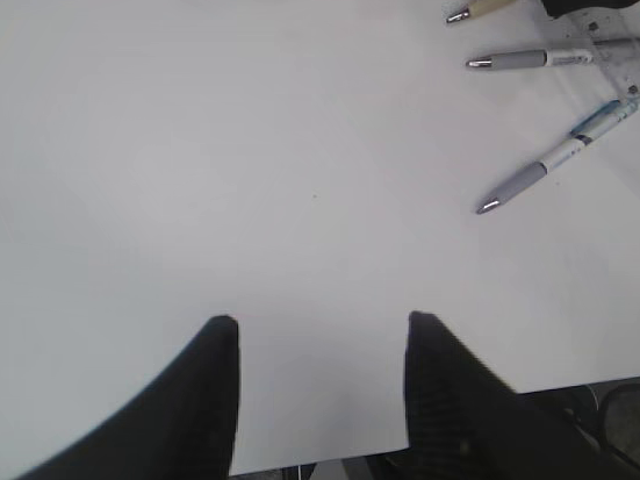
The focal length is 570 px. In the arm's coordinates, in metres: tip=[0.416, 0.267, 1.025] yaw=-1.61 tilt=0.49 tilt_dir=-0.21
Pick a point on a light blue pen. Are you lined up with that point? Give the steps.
Light blue pen: at (617, 110)
Spot straight below the gripper: (281, 297)
Offset right in the image ≈ 0.233 m
Offset up in the image ≈ 0.131 m
Image right, in the arm's axes = (cos(yaw), sin(yaw)) = (cos(-1.61), sin(-1.61)) = (-0.039, -0.999)
Image up, in the arm's axes = (-sin(yaw), cos(yaw)) = (0.999, -0.039)
Move = offset right × image right + offset up × image up = 0.233 × (-0.039, -0.999) + 0.131 × (0.999, -0.039) = (0.122, -0.238) m
Target = tip + move = (0.416, 0.267) + (0.122, -0.238) = (0.538, 0.029) m
Length of the move = √(0.122² + (-0.238)²) = 0.267 m
Lined up (within 0.02 m)? 0.267 ≥ 0.02, so no
